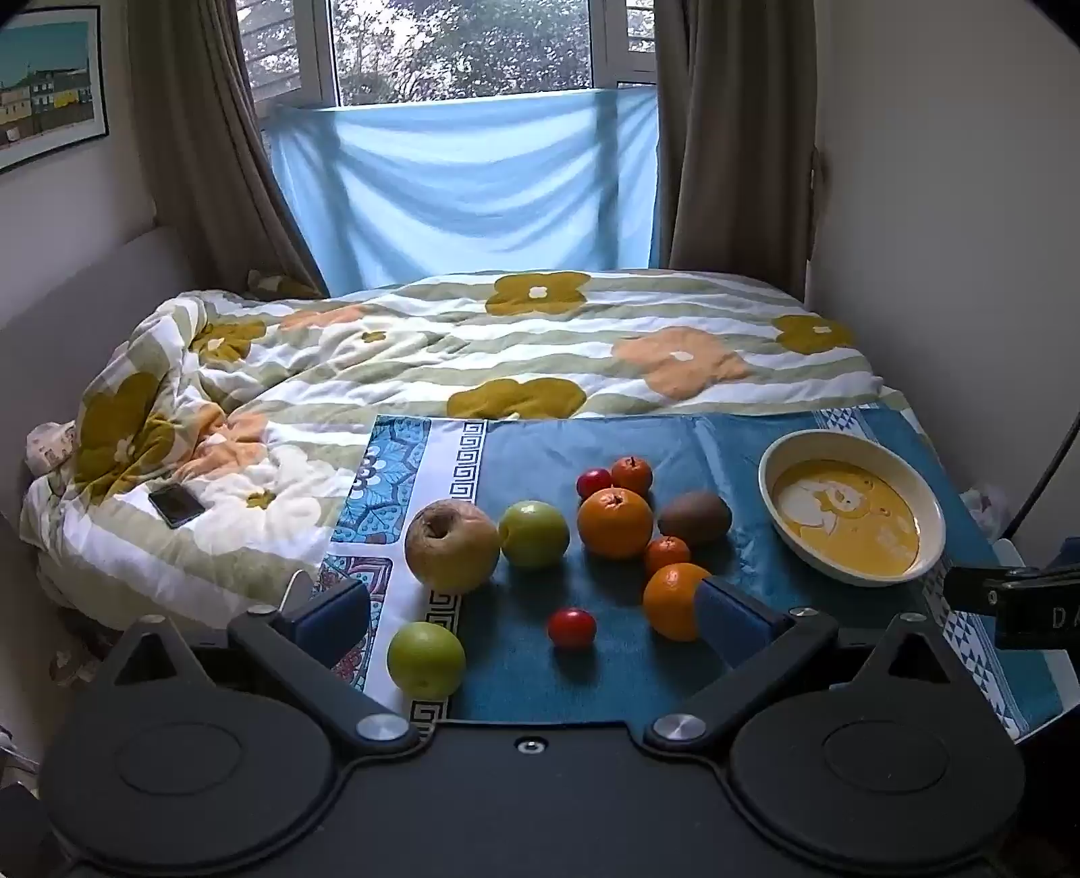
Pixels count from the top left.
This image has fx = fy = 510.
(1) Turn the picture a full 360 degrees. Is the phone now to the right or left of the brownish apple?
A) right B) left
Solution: B
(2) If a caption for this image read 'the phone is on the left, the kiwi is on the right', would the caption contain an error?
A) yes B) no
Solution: B
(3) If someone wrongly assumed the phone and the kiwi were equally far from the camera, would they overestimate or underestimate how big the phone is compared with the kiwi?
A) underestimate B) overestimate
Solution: A
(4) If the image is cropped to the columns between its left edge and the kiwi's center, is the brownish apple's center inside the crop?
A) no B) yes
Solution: B
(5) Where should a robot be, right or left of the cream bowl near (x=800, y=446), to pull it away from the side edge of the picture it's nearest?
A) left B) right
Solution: A
